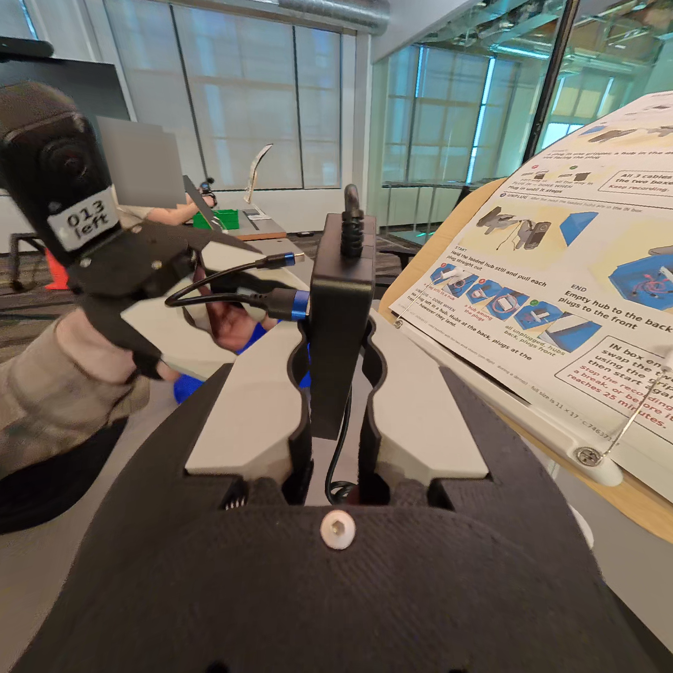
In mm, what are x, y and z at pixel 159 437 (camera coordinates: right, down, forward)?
(-44, 25, 70)

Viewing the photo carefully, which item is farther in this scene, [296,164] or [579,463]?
[296,164]

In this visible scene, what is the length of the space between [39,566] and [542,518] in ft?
1.420

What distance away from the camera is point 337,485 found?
0.332 m

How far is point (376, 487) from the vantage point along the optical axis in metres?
0.308

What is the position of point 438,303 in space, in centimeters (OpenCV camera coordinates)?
(11.3, -3.6, 31.4)

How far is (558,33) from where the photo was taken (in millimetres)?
1181

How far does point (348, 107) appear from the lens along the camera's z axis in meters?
4.568

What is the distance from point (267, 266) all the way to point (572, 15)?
1845 mm

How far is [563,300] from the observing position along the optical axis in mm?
236

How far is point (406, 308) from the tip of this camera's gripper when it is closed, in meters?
0.201

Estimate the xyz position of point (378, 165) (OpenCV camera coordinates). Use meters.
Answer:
(0.728, -2.953, 4.869)

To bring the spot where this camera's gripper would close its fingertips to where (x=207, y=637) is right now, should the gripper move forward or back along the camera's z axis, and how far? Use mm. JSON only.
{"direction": "back", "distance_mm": 114}

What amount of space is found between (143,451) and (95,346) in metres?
0.221

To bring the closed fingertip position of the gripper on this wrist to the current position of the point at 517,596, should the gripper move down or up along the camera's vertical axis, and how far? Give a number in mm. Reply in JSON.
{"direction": "down", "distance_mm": 54}

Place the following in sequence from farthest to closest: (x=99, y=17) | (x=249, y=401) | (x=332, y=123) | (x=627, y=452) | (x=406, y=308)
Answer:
(x=332, y=123)
(x=99, y=17)
(x=406, y=308)
(x=627, y=452)
(x=249, y=401)

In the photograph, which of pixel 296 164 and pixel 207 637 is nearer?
pixel 207 637

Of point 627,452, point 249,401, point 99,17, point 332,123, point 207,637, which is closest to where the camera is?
point 207,637

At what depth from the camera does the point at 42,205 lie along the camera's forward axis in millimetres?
146

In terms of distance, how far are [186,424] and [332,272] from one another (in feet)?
0.201

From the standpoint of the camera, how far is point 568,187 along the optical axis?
0.925ft

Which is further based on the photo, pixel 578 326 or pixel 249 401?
pixel 578 326

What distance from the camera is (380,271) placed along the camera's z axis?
11.258ft

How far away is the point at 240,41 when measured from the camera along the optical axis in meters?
3.805

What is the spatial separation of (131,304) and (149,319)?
18 mm

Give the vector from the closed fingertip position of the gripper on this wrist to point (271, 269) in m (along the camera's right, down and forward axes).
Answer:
(-0.045, -0.031, 0.040)

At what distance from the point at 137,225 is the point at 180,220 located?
1.894m
